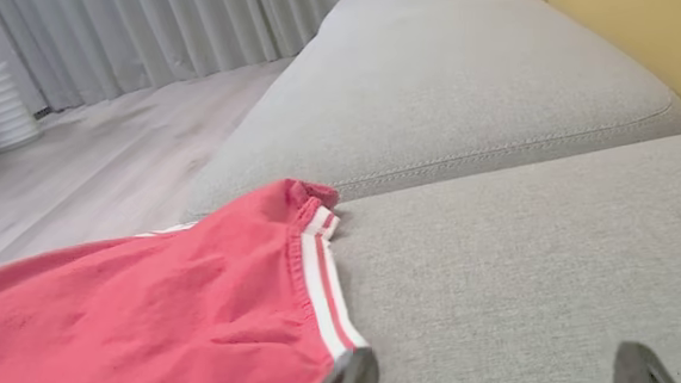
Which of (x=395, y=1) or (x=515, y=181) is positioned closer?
(x=515, y=181)

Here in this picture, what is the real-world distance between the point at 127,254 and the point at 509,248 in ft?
0.74

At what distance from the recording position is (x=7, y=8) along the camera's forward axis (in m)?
3.90

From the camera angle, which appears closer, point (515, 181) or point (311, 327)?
point (311, 327)

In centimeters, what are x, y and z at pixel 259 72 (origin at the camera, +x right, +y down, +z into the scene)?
(-40.2, -61.3, 352.5)

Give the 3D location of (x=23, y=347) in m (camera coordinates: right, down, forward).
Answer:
(-0.153, 0.078, 0.320)

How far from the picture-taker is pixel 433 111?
0.64 meters

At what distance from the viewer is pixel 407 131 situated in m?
0.62

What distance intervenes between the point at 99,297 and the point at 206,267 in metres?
0.07

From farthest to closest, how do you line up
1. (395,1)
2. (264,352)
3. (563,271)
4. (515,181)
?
(395,1) → (515,181) → (563,271) → (264,352)

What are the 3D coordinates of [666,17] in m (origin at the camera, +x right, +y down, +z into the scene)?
(0.365, -0.203, 0.652)

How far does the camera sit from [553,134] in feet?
1.83

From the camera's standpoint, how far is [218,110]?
2882mm

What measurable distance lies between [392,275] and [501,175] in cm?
14.2

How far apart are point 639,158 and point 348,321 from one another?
0.762 ft

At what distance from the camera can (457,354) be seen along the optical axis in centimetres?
22.2

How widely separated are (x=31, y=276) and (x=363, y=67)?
59.4 centimetres

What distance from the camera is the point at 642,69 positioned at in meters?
0.65

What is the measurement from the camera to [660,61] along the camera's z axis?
26.65 inches

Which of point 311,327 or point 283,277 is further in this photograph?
point 283,277

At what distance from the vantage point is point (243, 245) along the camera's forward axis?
32.2 centimetres

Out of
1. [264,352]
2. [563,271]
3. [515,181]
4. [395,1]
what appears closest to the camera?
[264,352]

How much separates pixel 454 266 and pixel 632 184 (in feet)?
0.42
